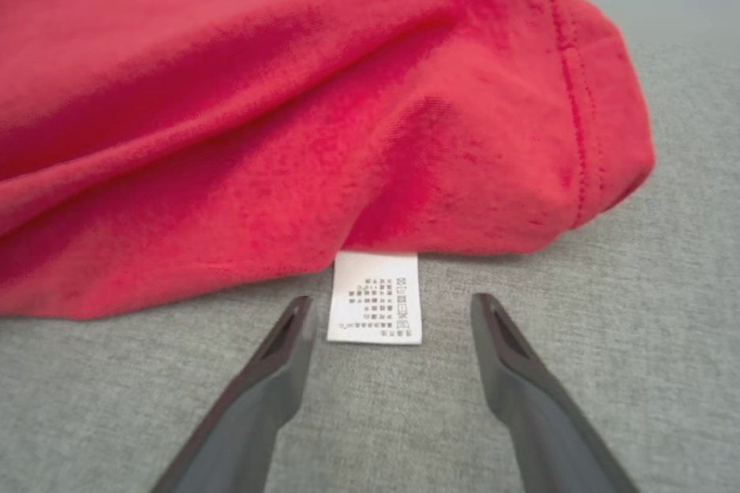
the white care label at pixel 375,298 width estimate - 26 mm
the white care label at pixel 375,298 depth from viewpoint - 115 mm
